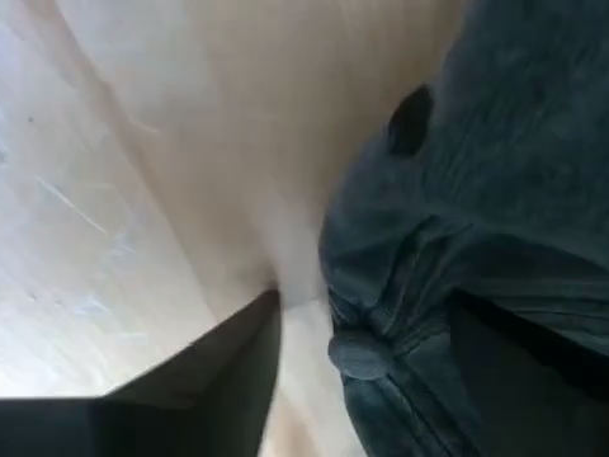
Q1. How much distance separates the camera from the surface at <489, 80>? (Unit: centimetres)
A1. 6.9

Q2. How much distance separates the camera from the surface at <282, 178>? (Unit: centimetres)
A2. 9.4

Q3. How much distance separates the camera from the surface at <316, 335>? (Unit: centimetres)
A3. 12.4

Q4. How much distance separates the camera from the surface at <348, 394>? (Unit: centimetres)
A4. 11.0

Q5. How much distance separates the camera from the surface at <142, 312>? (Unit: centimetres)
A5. 10.9

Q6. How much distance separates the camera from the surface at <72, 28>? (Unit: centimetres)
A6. 7.4

